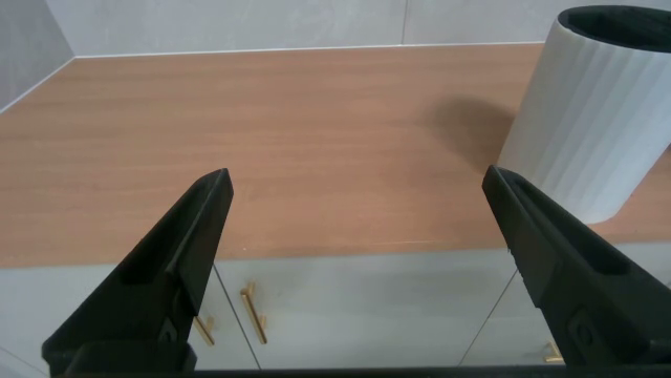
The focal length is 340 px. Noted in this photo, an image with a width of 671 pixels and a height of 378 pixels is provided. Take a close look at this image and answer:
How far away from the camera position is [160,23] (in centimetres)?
73.5

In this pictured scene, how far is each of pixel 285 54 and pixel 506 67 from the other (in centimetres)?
48.0

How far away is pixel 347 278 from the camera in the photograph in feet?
1.480

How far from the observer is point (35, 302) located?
18.26 inches

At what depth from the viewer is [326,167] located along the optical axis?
48.2 centimetres

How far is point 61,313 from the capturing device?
1.613 ft

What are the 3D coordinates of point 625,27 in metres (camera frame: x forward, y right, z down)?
(0.343, 0.298, -0.169)

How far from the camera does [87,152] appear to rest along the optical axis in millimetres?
500

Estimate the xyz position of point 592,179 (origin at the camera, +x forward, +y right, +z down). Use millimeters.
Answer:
(360, 278, -15)

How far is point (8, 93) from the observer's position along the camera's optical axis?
23.05 inches

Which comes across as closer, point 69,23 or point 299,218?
point 299,218

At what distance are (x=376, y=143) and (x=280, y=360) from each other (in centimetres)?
51.2

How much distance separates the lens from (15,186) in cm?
45.1

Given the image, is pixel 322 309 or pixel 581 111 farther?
pixel 322 309

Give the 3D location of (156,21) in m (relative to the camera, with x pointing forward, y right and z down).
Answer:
(0.731, -0.388, -0.373)

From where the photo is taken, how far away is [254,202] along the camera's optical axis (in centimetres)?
43.2

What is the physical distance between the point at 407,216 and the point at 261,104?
0.338 meters

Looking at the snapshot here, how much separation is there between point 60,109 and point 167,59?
0.235 m

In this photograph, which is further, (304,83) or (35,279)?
(304,83)

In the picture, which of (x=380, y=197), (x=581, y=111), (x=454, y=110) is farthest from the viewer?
(x=454, y=110)

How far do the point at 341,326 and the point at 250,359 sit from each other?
0.263 m

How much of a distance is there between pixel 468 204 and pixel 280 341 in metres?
0.422

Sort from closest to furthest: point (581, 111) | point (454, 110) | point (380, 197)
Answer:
point (581, 111)
point (380, 197)
point (454, 110)
